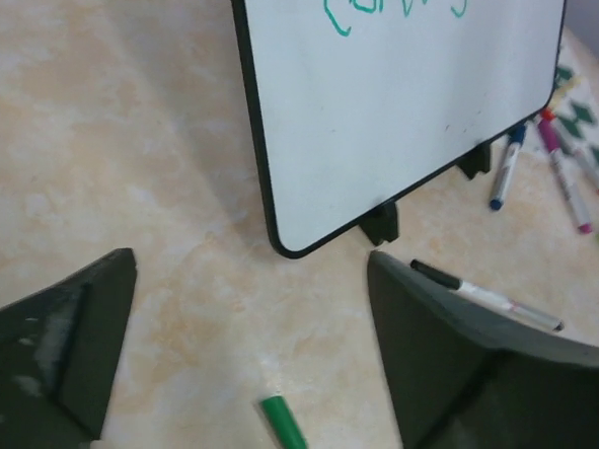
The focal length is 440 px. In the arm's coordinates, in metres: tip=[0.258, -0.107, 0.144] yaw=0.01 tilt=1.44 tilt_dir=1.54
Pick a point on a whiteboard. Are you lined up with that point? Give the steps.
Whiteboard: pixel (399, 51)
Going straight down, the gripper lands at: (182, 355)
Error right in the picture ≈ 0.120 m
Error up in the picture ≈ 0.189 m
Picture right, in the arm's axes = (cos(yaw), sin(yaw)) = (cos(0.01), sin(0.01)) = (1.000, 0.010)
Picture up, in the arm's axes = (-sin(yaw), cos(yaw)) = (-0.010, 1.000)
Move = error right × picture right + error up × picture up = 0.120 × (1.000, 0.010) + 0.189 × (-0.010, 1.000) = (0.118, 0.190) m
Goal = tip + move = (0.258, -0.107) + (0.118, 0.190) = (0.376, 0.083) m
Distance to move = √(0.118² + 0.190²) = 0.224 m
Lined up (within 0.02 m)? 0.224 ≥ 0.02, so no
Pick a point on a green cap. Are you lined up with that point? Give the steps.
Green cap: pixel (277, 413)
Going straight down, the gripper lands at: (182, 355)
Error right in the picture ≈ 0.057 m
Error up in the picture ≈ -0.030 m
Picture right, in the arm's axes = (cos(yaw), sin(yaw)) = (cos(0.01), sin(0.01)) = (1.000, 0.010)
Picture up, in the arm's axes = (-sin(yaw), cos(yaw)) = (-0.010, 1.000)
Move = error right × picture right + error up × picture up = 0.057 × (1.000, 0.010) + (-0.030) × (-0.010, 1.000) = (0.057, -0.029) m
Goal = tip + move = (0.258, -0.107) + (0.057, -0.029) = (0.315, -0.136) m
Distance to move = √(0.057² + (-0.029)²) = 0.064 m
Lined up (within 0.02 m)? 0.064 ≥ 0.02, so no
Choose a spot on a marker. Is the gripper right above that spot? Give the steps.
Marker: pixel (516, 137)
Going straight down, the gripper lands at: (182, 355)
Error right in the picture ≈ 0.339 m
Error up in the picture ≈ 0.248 m
Picture right, in the arm's axes = (cos(yaw), sin(yaw)) = (cos(0.01), sin(0.01)) = (1.000, 0.010)
Picture up, in the arm's axes = (-sin(yaw), cos(yaw)) = (-0.010, 1.000)
Move = error right × picture right + error up × picture up = 0.339 × (1.000, 0.010) + 0.248 × (-0.010, 1.000) = (0.337, 0.251) m
Goal = tip + move = (0.258, -0.107) + (0.337, 0.251) = (0.595, 0.144) m
Distance to move = √(0.337² + 0.251²) = 0.420 m
Lined up (within 0.02 m)? 0.420 ≥ 0.02, so no
